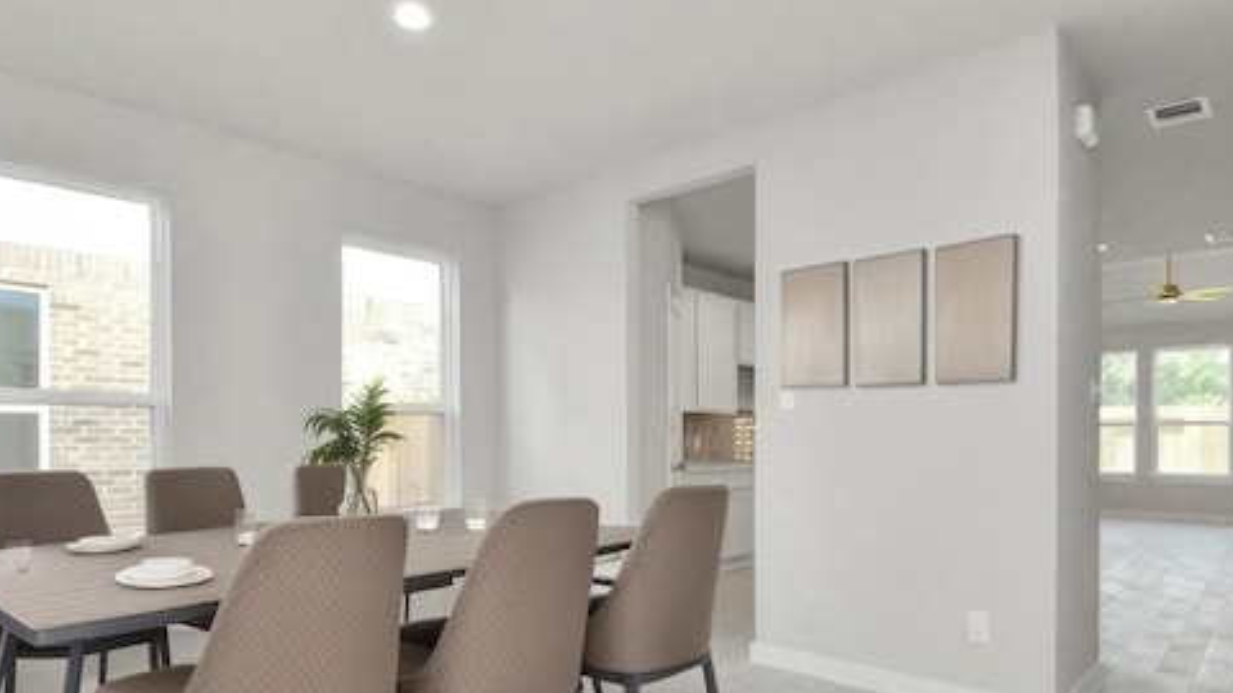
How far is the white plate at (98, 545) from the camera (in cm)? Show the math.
Edge pixels: (64, 546), (142, 544)
True size ≈ 22.4 cm
Size in the image = sqrt((142 - 64)^2 + (546 - 544)^2) = 78 px
Focal length ≈ 810 px
Depth = focal length * true size / size in the image = 810 * 22.4 / 78 = 232.6 cm
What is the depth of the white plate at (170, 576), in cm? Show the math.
Edge pixels: (114, 578), (213, 575)
True size ≈ 21.9 cm
Size in the image = sqrt((213 - 114)^2 + (578 - 575)^2) = 99 px
Depth = focal length * true size / size in the image = 810 * 21.9 / 99 = 179.2 cm
